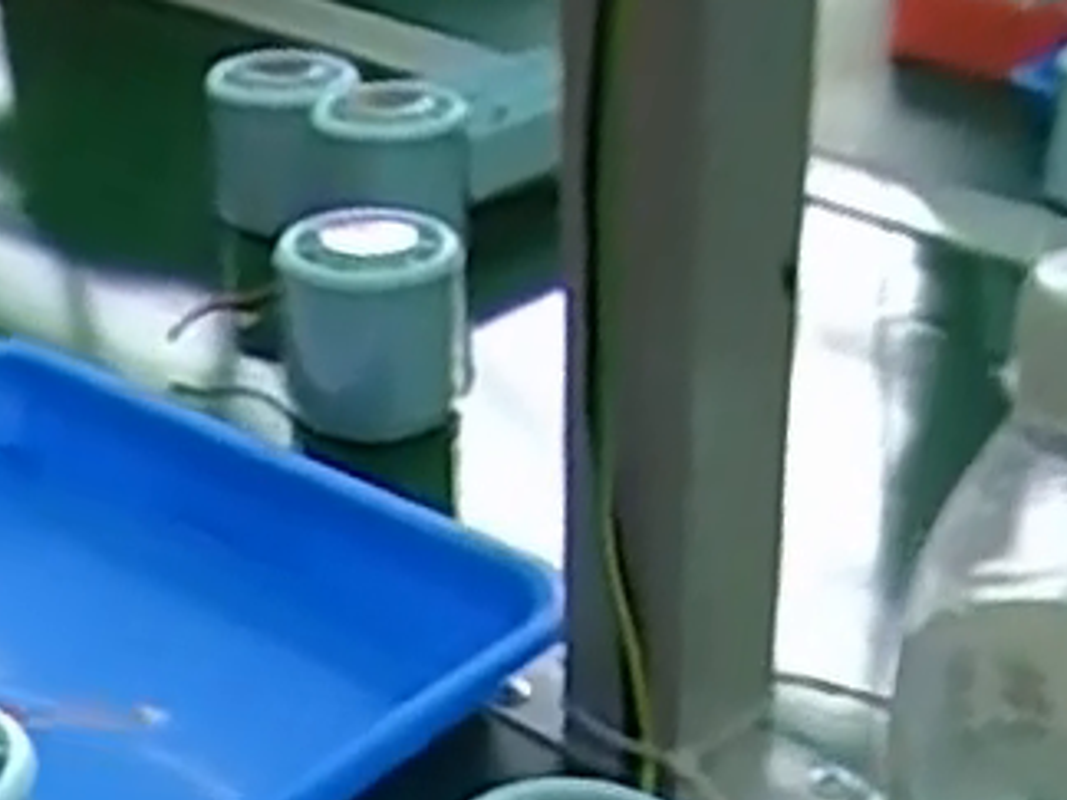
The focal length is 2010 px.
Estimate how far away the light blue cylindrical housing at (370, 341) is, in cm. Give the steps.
Edges: (370, 207), (370, 445)
Real span: about 7.5 cm
Apparent span = 445 - 207 = 238 px
Distance = focal length * real span / apparent span = 2010 * 7.5 / 238 = 63.3 cm
